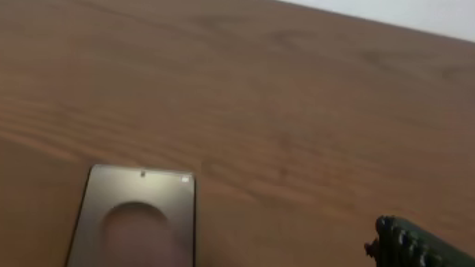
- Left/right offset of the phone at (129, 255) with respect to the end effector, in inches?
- Left: 1.3 inches.
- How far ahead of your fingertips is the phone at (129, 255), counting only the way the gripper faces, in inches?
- 5.2 inches.
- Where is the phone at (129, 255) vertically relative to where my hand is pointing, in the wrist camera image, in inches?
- Down: 5.8 inches.
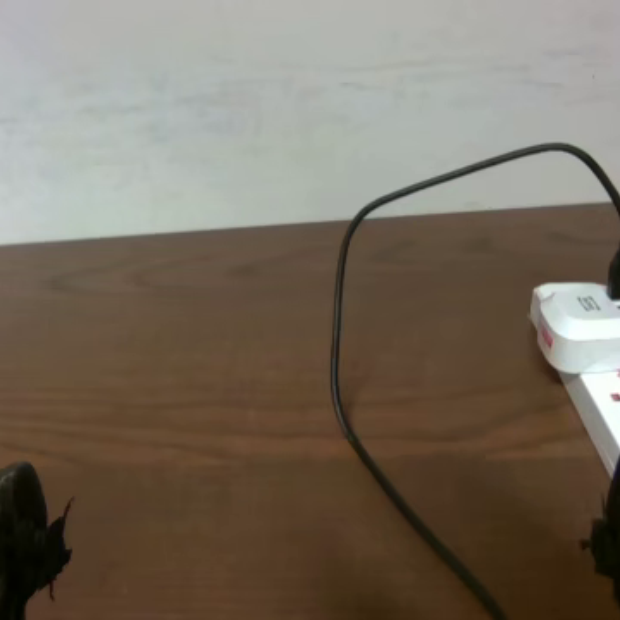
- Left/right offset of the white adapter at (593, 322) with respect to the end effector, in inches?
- Right: 6.2 inches.
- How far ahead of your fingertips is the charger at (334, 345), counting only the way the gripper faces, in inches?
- 11.1 inches.
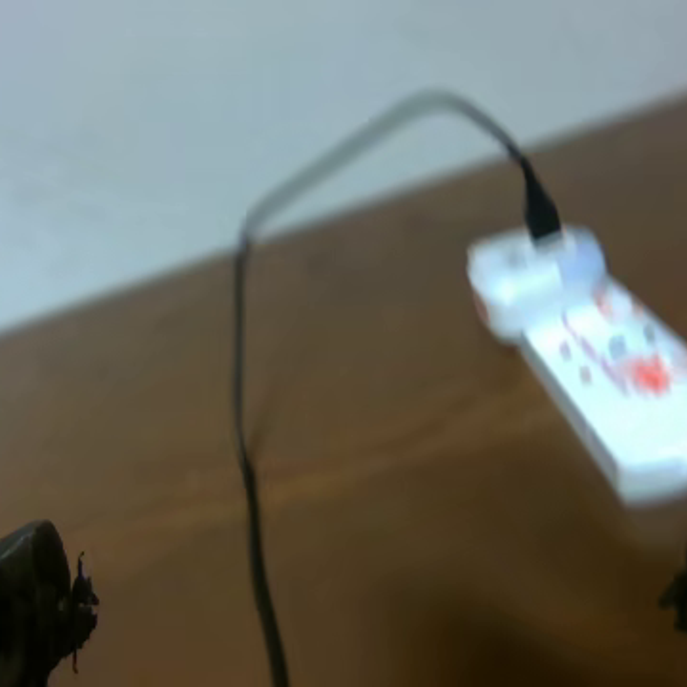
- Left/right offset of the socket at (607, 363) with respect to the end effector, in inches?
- Right: 4.6 inches.
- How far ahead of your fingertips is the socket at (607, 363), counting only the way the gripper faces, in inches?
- 7.6 inches.
